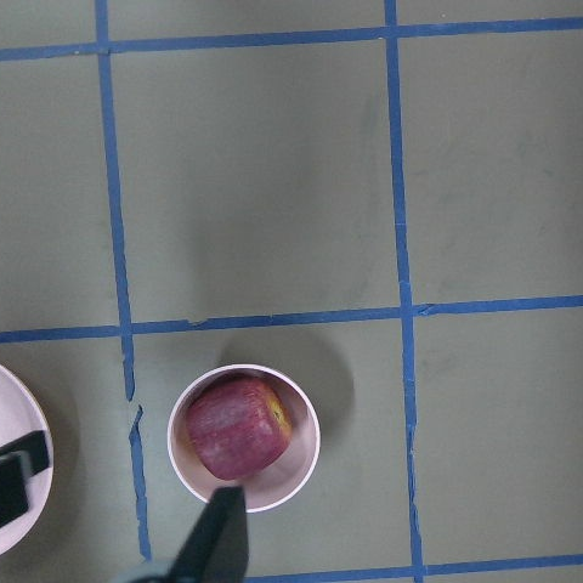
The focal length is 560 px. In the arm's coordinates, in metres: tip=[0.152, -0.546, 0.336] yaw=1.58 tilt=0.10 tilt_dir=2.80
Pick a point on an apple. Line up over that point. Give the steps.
Apple: at (239, 425)
Spot straight below the gripper: (378, 354)
Offset right in the picture ≈ -0.109 m
Offset up in the picture ≈ -0.045 m
Picture right, in the arm's axes = (cos(yaw), sin(yaw)) = (cos(1.58), sin(1.58)) = (-0.009, 1.000)
Picture up, in the arm's axes = (-sin(yaw), cos(yaw)) = (-1.000, -0.009)
Move = offset right × picture right + offset up × picture up = -0.109 × (-0.009, 1.000) + (-0.045) × (-1.000, -0.009) = (0.046, -0.109) m
New position = tip + move = (0.152, -0.546) + (0.046, -0.109) = (0.198, -0.655) m
Length of the move = √(0.046² + (-0.109)²) = 0.118 m
Lined up before the move (within 0.02 m)? 0.118 ≥ 0.02, so no
